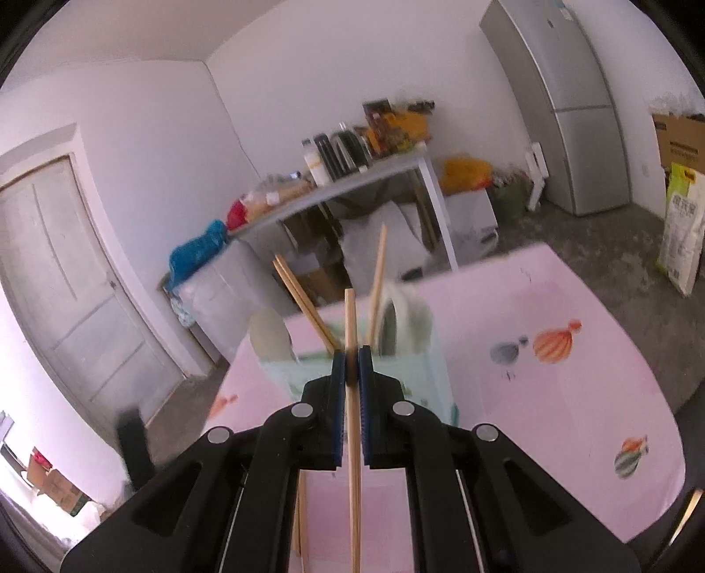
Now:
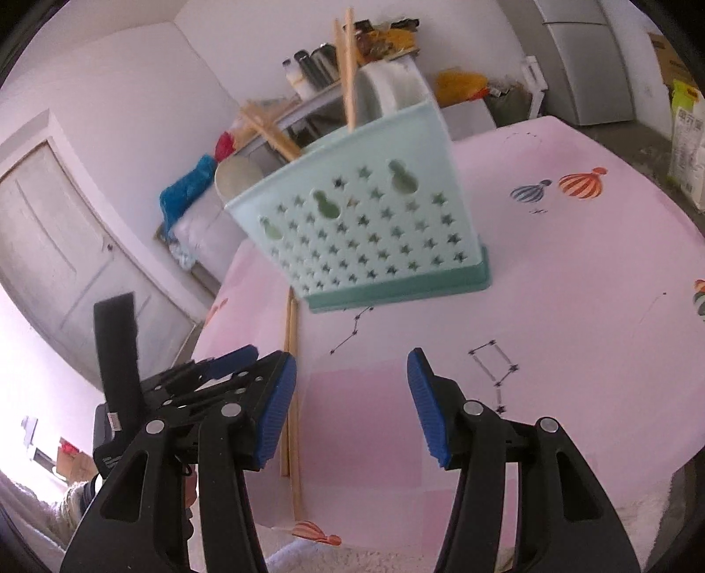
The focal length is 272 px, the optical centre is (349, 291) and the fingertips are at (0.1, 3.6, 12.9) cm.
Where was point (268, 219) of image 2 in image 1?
[295, 385]
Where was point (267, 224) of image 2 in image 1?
[293, 386]
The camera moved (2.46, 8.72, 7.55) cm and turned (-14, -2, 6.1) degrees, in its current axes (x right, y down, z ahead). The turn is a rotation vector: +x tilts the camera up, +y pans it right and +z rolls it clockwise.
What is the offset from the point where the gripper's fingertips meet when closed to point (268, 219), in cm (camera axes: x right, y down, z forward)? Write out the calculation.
Match in image 1: (295, 385)
Lens distortion: too large to triangulate
Estimated depth ≈ 19.9 cm
Right of the camera ≈ -6.3 cm
Down from the camera ≈ -5.6 cm
From the fingertips = (right, down, depth) − fingertips = (-6.3, -5.6, 19.9) − (0.1, 3.6, 12.9) = (-6.4, -9.2, 7.0) cm
Would the fingertips close on that exact spot? no
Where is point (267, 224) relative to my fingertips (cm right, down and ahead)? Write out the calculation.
Match in image 1: (293, 386)
Lens distortion: too large to triangulate
Estimated depth ≈ 20.2 cm
Right of the camera ≈ -6.4 cm
Down from the camera ≈ -5.3 cm
From the fingertips = (right, down, depth) − fingertips = (-6.4, -5.3, 20.2) − (0.1, 3.6, 12.9) = (-6.5, -8.9, 7.3) cm
Would the fingertips close on that exact spot? no
